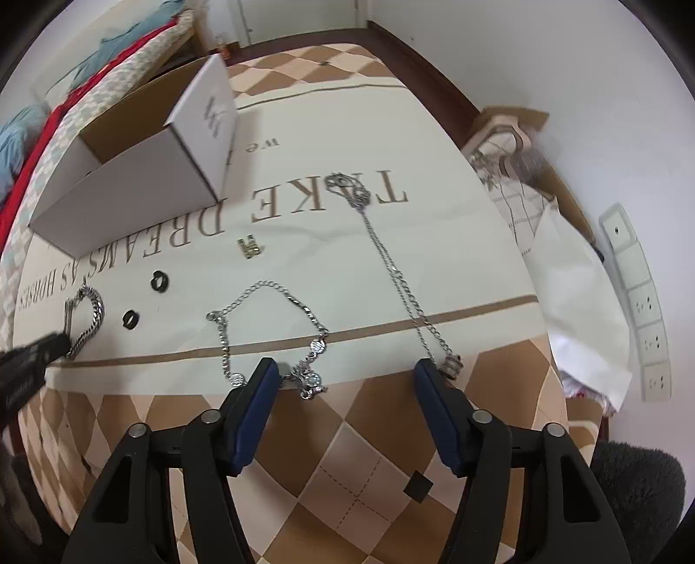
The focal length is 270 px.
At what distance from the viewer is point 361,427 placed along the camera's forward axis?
116 millimetres

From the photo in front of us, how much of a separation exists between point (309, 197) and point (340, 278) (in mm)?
58

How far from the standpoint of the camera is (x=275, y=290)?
0.138 metres

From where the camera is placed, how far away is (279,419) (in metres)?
0.118

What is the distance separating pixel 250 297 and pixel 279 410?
2.40 inches

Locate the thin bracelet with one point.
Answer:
[278,326]

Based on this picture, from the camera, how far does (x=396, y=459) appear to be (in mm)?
110

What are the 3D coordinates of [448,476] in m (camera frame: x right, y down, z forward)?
(0.051, 0.092, 0.105)

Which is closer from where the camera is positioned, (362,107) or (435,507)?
(435,507)

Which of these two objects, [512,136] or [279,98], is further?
[512,136]

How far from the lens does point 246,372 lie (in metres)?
0.125

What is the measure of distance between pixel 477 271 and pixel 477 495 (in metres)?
0.121

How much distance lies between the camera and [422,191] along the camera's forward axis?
0.157 meters

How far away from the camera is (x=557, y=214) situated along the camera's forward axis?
1.473 feet

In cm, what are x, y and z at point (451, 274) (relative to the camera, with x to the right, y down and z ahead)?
(5.7, -1.1, 13.9)

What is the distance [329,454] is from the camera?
0.112 metres

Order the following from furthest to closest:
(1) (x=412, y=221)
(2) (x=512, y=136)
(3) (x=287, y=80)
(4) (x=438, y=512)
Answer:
(2) (x=512, y=136) > (3) (x=287, y=80) > (1) (x=412, y=221) > (4) (x=438, y=512)

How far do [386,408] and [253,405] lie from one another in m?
0.065
